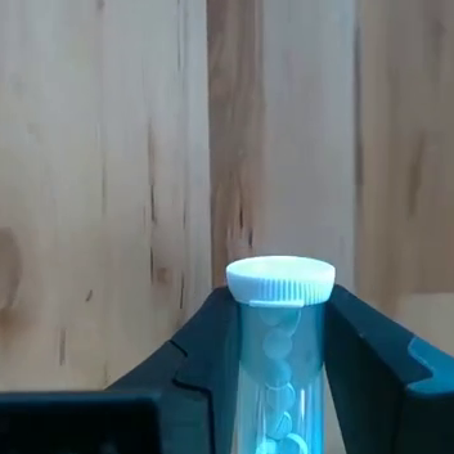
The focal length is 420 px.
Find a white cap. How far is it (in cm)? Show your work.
Pixel: (282, 279)
Edges: (227, 281), (333, 281)
Apparent size = 333 - 227 = 106 px
Actual size ≈ 2.5 cm
Depth = focal length · actual size / apparent size = 420 · 2.5 / 106 = 9.9 cm
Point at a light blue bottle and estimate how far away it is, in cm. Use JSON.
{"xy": [282, 367], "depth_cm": 9.7}
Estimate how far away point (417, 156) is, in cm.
12.8
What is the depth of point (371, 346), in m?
0.071
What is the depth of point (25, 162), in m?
0.120
